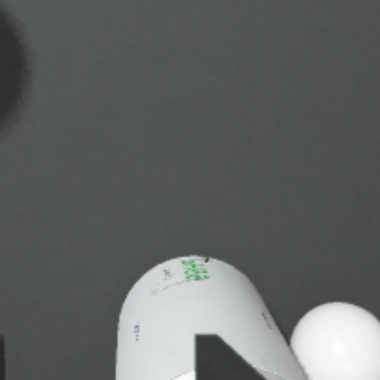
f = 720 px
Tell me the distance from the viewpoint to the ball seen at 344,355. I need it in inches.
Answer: 11.7 inches
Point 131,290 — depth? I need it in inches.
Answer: 12.7 inches
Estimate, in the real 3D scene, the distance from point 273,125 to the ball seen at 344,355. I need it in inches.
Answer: 3.8 inches
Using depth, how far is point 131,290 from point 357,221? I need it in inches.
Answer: 4.1 inches
